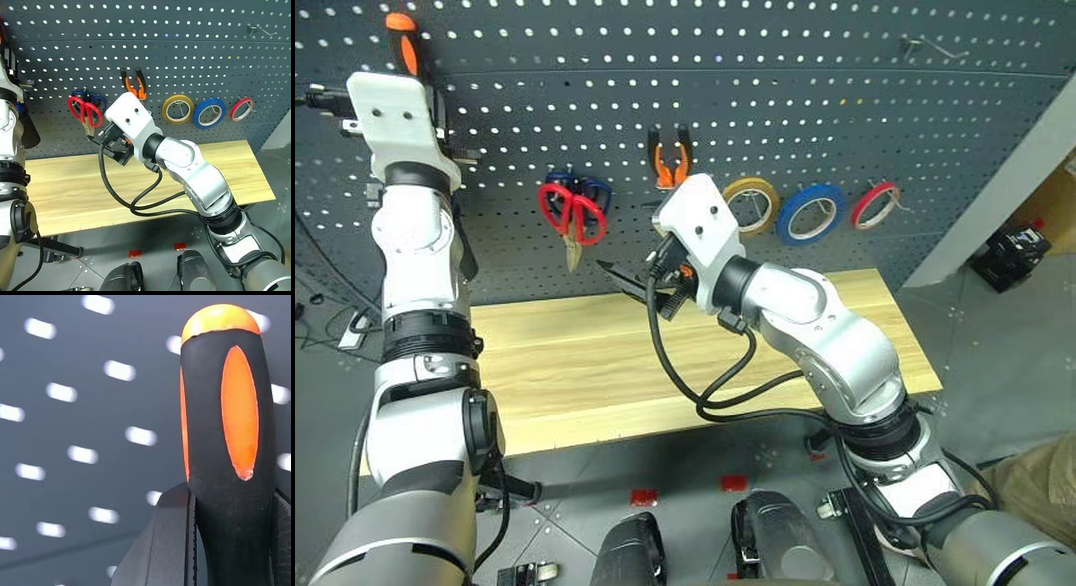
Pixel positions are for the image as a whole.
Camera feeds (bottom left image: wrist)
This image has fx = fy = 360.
Prompt: Let me check the distance from the surface at (247, 309) to the screwdriver at (228, 467).
A: 0.035 meters B: 0.070 meters
Response: B

Prompt: Depth reading at the surface at (80, 421)?
A: 0.305 meters B: 0.140 meters
Response: B

Prompt: Depth to the screwdriver at (228, 467), please.
A: 0.168 meters B: 0.080 meters
Response: B

Prompt: Is the gap between the camera and the surface at (135, 384) smaller than 0.3 meters?
A: No B: Yes
Response: B

Prompt: How far is the surface at (199, 350) from me, looking through this camera?
A: 0.042 meters B: 0.336 meters C: 0.169 meters D: 0.084 meters
Response: D

